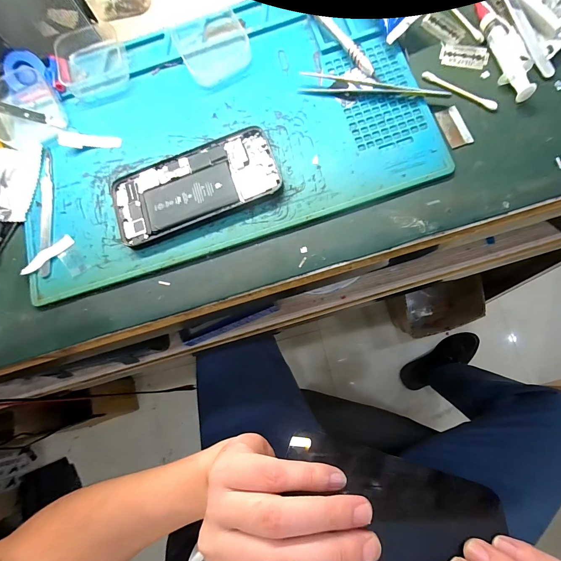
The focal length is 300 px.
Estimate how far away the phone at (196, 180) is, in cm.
25.9
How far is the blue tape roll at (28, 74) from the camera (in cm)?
28.5
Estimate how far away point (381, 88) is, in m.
0.264
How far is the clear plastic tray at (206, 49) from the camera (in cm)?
28.1
